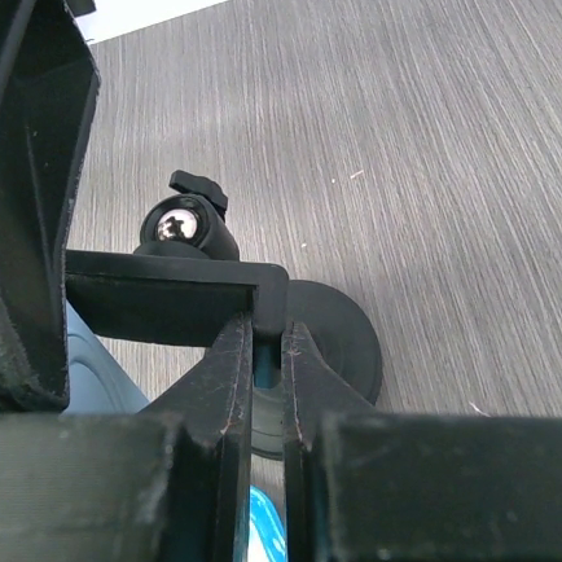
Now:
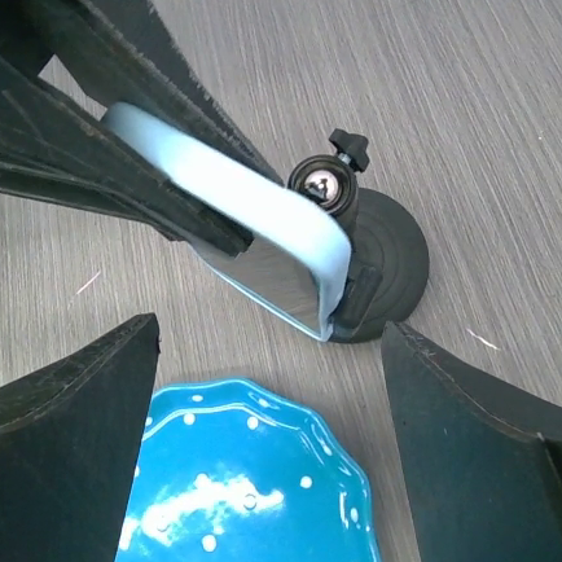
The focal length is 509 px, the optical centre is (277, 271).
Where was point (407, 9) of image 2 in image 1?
[424, 33]
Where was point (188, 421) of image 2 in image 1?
hidden
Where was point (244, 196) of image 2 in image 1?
moved
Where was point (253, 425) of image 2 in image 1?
hidden
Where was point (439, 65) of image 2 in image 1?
[457, 90]
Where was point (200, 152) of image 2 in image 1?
moved
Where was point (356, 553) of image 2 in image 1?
out of view
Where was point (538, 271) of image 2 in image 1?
out of view
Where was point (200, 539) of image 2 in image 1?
out of view
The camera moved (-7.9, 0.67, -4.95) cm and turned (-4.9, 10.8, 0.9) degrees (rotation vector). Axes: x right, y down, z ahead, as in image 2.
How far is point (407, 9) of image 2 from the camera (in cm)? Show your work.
In image 1: (424, 33)
Lens distortion: small
Without the rotation = (424, 33) rotated by (4.9, -10.8, -0.9) degrees = (324, -14)
Parallax in x = 324 - 407 = -83 px
Pixels from centre = 324 - 277 = 47 px
Depth = (focal length · move right - pixels from centre · move ahead) / parallax = (509 · (-7.9) - 47 · (-4.95)) / (-83) = (-4021.1 - (-232.65)) / (-83) = -3788.45 / (-83) = 45.6 cm
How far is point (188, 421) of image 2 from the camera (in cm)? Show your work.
In image 1: hidden, so can't triangulate
Depth by eye ≈ 33.6 cm
